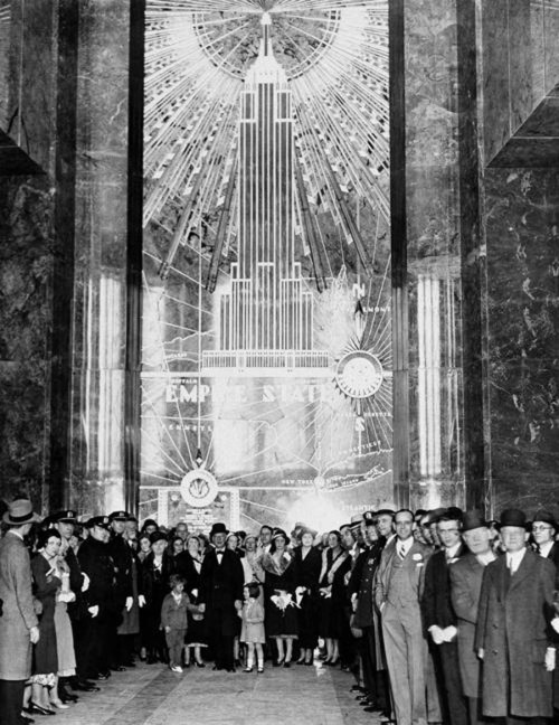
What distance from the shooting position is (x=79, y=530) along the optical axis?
1143 centimetres

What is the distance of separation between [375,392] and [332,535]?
2700 mm

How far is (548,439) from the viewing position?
13180mm

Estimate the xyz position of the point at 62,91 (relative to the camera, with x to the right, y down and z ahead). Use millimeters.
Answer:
(-2866, -3573, 14656)

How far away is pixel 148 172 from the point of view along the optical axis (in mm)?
15609

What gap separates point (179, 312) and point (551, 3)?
6594mm

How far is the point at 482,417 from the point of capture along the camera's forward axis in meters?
13.4

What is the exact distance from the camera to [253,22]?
1582cm

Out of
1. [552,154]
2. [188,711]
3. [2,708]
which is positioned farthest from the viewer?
[552,154]

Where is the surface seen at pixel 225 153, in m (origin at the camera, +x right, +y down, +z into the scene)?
(-0.77, -2.94, 15.70)

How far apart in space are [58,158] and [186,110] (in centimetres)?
229

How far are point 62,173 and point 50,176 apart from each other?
34cm

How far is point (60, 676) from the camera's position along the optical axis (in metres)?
9.73

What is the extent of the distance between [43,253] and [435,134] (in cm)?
551

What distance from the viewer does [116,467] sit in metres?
14.7

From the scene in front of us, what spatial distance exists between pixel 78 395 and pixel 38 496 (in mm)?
1654

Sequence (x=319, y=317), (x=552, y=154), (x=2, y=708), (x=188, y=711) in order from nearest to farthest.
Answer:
(x=2, y=708)
(x=188, y=711)
(x=552, y=154)
(x=319, y=317)

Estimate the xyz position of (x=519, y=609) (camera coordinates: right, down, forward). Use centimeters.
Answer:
(145, 149, 671)

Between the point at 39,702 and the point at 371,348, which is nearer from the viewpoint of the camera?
the point at 39,702

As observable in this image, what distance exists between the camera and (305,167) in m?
15.6

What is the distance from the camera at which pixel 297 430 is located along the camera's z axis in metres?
15.0

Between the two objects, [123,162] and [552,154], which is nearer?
[552,154]
